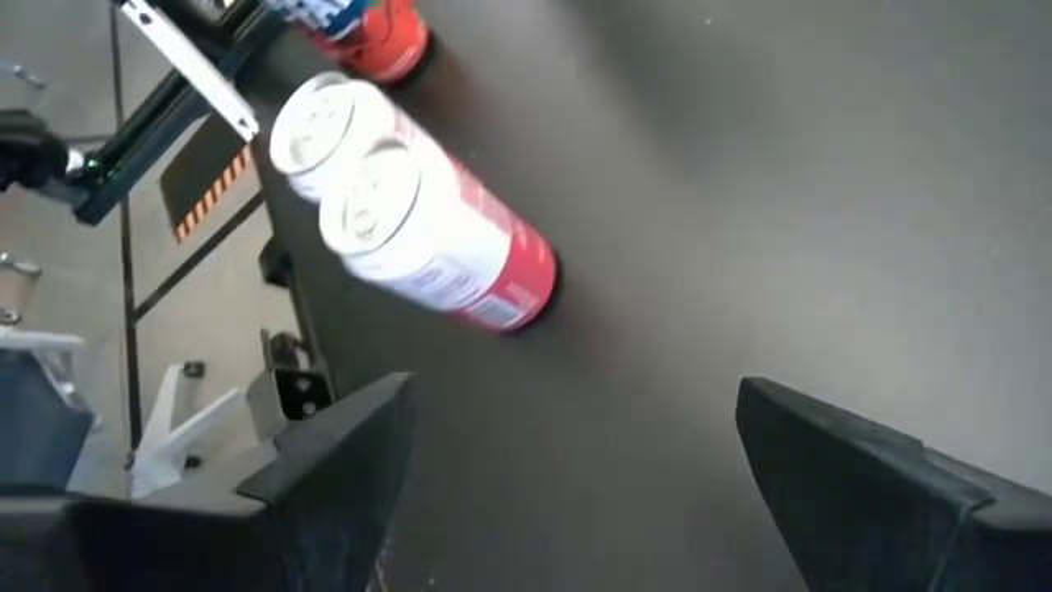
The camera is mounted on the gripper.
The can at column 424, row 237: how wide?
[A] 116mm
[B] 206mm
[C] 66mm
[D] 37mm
C
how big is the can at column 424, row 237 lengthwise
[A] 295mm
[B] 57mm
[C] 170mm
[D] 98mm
C
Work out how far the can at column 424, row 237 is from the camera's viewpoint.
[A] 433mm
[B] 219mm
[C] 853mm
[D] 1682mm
B
